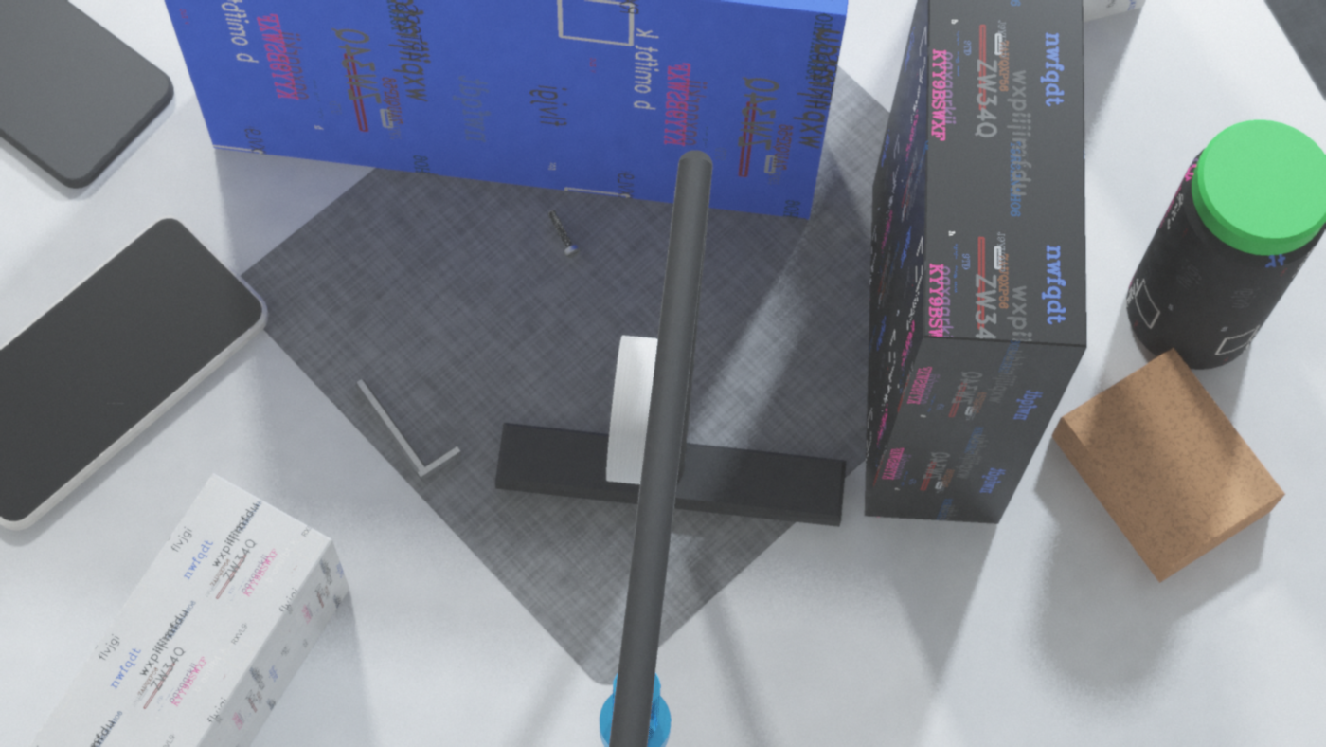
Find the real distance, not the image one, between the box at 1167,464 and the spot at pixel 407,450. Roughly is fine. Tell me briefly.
Just about 14in.
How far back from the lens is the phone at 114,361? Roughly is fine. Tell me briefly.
About 43in from the camera.
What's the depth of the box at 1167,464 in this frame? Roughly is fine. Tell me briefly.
42in.
